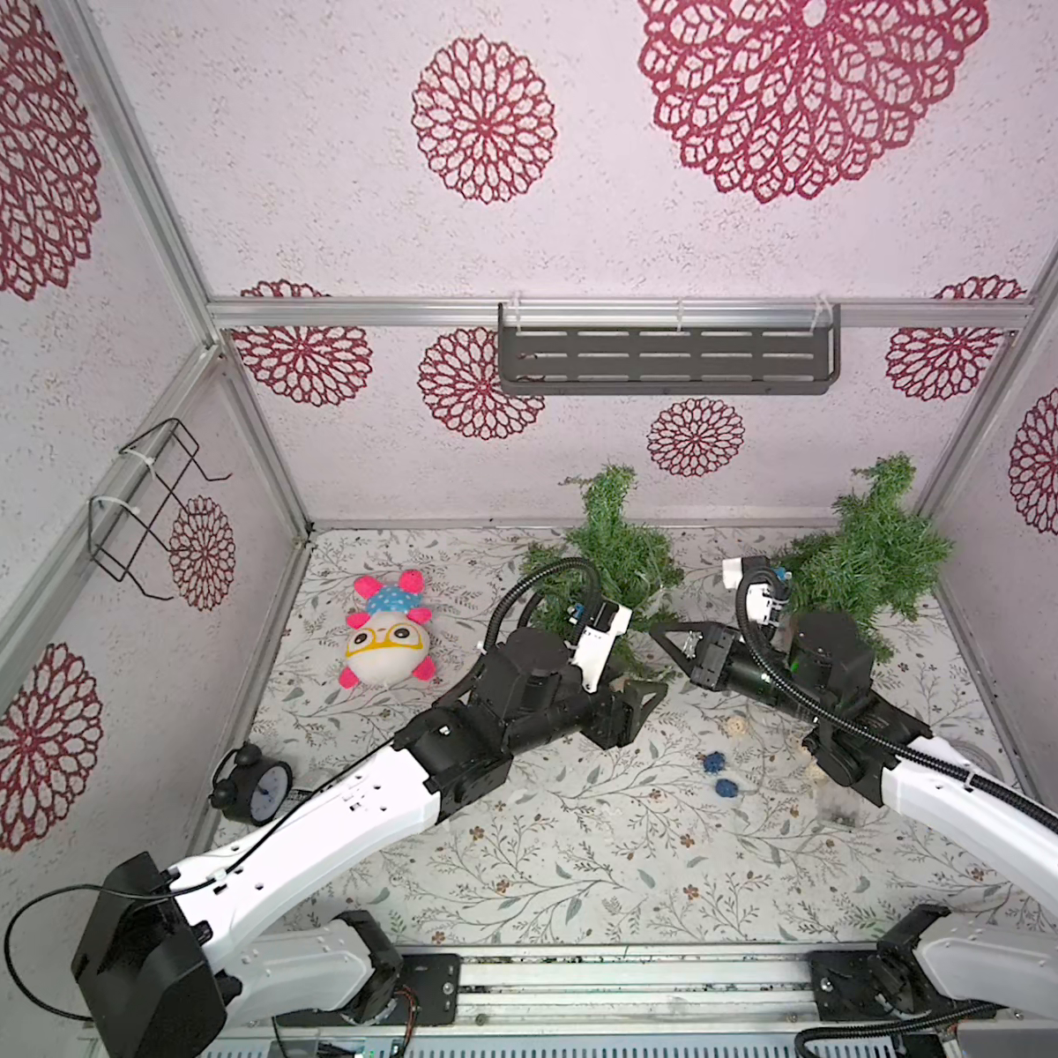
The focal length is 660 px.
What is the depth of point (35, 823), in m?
0.675
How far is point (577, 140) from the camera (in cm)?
79.3
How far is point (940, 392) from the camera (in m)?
1.080
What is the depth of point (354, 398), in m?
1.076
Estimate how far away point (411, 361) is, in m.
1.023
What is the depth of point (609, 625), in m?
0.645
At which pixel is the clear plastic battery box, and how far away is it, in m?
(837, 807), 0.892 m
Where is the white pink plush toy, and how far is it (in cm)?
(388, 643), 97.5 cm
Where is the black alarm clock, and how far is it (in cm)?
(249, 785), 83.8 cm
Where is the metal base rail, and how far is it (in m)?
(561, 999), 0.756 m
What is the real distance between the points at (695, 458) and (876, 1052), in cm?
88.1
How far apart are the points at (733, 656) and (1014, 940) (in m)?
0.337
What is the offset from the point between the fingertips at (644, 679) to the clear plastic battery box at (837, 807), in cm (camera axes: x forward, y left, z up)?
15.9, -27.6, -19.6
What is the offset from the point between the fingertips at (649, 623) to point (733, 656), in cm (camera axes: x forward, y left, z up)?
-6.6, -7.9, -2.9
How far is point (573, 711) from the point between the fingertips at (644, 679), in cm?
12.8
